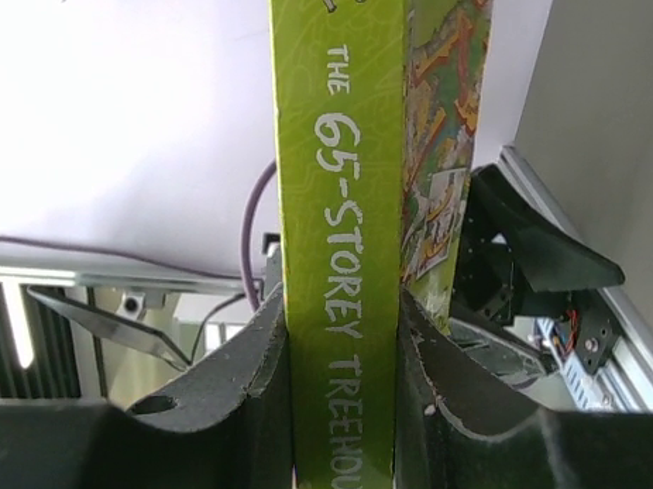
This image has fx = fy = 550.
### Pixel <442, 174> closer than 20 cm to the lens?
Yes.

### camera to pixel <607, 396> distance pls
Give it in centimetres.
53.0 cm.

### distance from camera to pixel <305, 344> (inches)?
4.4 in.

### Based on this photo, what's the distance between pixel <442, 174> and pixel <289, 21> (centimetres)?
7.8 cm.

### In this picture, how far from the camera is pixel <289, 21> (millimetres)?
90 mm.

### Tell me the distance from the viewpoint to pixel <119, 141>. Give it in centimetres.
84.5 cm.

